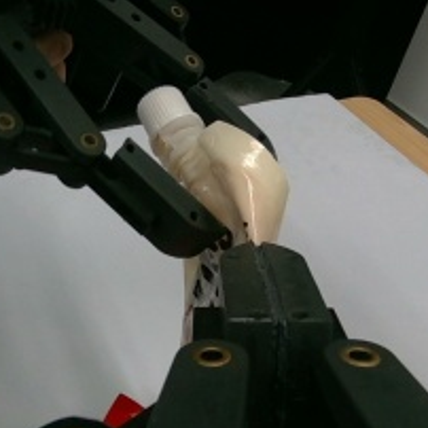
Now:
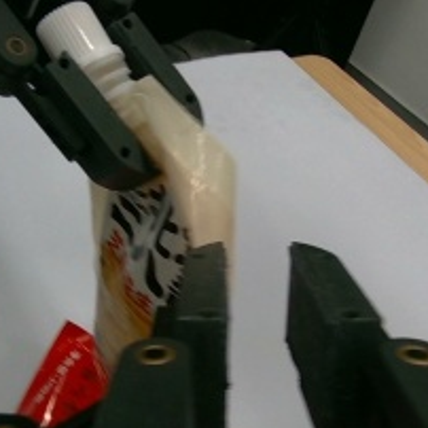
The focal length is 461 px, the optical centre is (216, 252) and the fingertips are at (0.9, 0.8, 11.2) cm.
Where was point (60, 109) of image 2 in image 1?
[130, 187]
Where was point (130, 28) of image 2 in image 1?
[206, 88]
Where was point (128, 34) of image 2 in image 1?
[205, 93]
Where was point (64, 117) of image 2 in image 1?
[134, 194]
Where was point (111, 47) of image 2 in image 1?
[186, 111]
